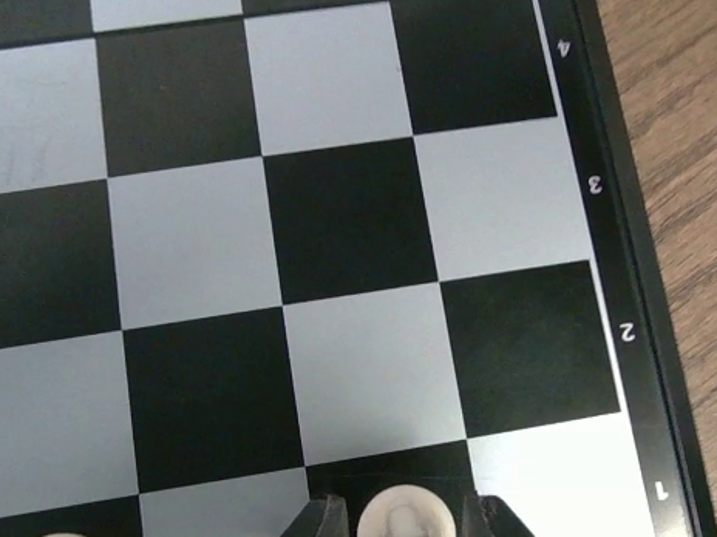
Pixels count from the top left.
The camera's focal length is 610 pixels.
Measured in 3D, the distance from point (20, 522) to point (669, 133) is 164 millimetres.
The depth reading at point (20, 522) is 113 millimetres.
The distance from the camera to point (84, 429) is 117 millimetres.
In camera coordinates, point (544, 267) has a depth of 122 millimetres.
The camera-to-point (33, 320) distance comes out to 122 millimetres.
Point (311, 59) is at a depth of 133 millimetres.
